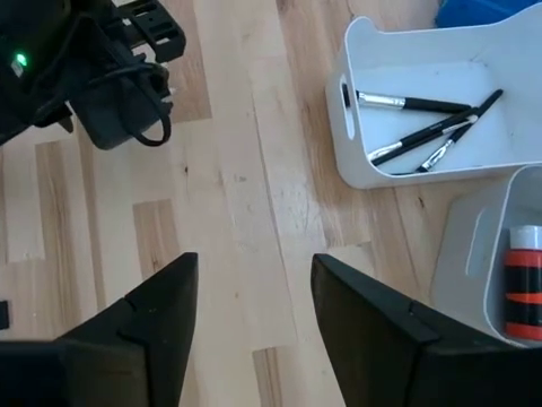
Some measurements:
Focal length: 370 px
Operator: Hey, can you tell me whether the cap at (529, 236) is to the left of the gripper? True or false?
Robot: False
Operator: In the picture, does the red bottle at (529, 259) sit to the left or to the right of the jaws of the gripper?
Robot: Right
